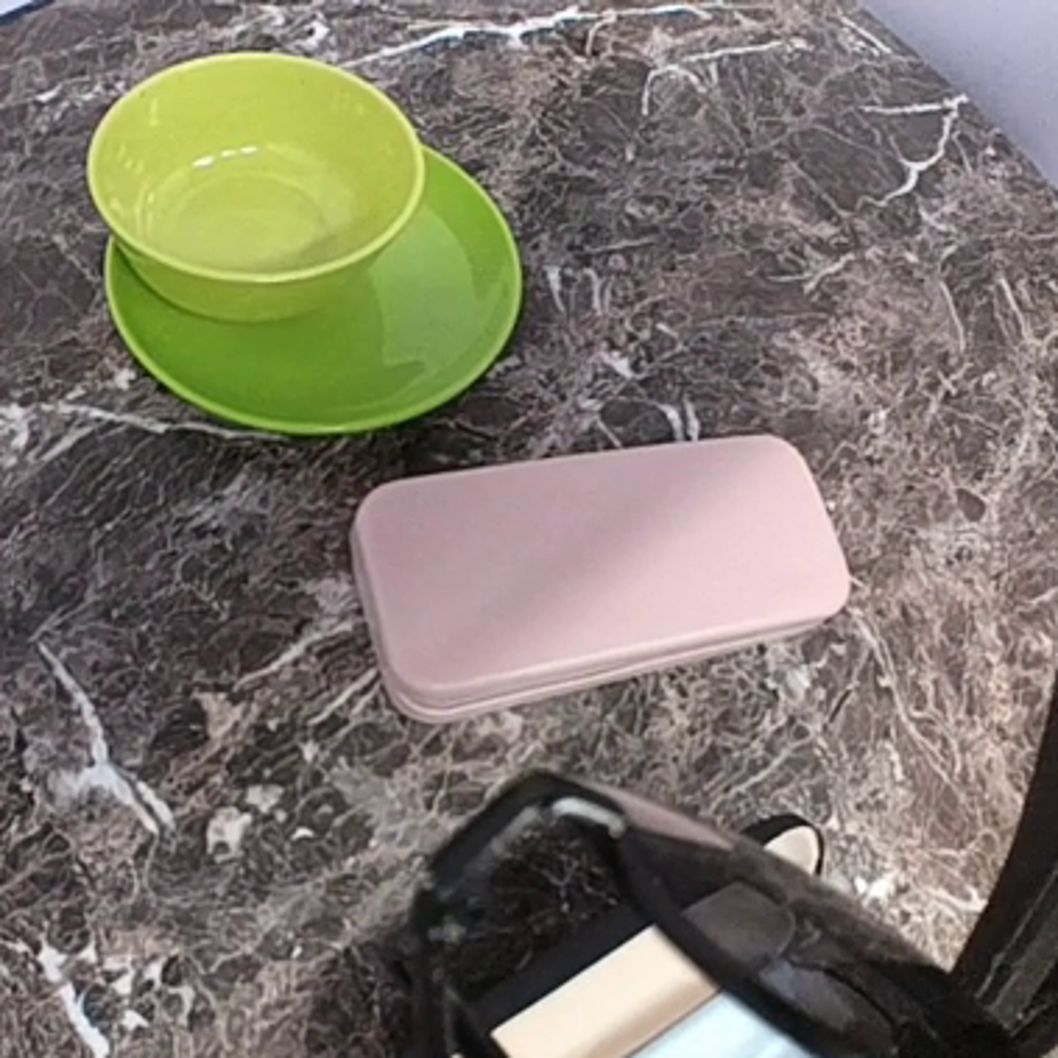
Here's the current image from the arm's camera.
Kindly provide the distance between the green plate at (417, 328) and the smooth pink case at (542, 579).
Best guess: 110 millimeters.
What does the smooth pink case measure across?
It measures about 71 millimeters.
Estimate how far from the lens the green plate is.
About 327 millimeters.
